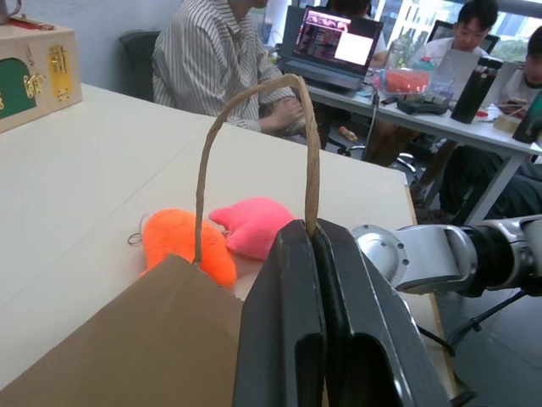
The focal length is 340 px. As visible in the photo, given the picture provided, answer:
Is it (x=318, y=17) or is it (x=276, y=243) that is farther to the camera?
(x=318, y=17)

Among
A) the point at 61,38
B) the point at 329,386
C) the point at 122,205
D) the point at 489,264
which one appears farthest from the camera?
the point at 61,38

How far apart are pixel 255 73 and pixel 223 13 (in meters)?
0.212

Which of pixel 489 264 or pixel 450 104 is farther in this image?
pixel 450 104

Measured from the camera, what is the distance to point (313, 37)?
134.4 cm

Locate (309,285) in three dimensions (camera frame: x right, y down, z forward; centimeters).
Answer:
(0.9, 1.6, 6.6)

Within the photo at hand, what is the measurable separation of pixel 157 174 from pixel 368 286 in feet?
1.735

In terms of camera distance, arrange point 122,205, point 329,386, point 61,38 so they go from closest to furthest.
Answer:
point 329,386
point 122,205
point 61,38

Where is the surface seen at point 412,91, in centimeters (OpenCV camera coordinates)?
(51.2, -39.7, 116.2)

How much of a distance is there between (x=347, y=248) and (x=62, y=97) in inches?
31.67

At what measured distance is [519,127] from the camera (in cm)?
108.0

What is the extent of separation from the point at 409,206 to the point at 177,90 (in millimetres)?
879

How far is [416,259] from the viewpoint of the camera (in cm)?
27.5

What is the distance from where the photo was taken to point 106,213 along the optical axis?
45.5cm

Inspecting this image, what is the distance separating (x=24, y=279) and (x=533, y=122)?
1.354m

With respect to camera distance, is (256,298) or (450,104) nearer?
(256,298)

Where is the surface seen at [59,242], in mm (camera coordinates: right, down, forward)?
(-245, 46, 400)

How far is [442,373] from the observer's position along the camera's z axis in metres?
0.320

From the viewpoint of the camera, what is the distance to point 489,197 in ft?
3.888

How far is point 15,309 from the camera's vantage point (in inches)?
12.62

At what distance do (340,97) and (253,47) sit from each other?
13.61 inches

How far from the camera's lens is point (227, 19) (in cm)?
103.8

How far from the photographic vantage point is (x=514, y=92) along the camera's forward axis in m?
1.357
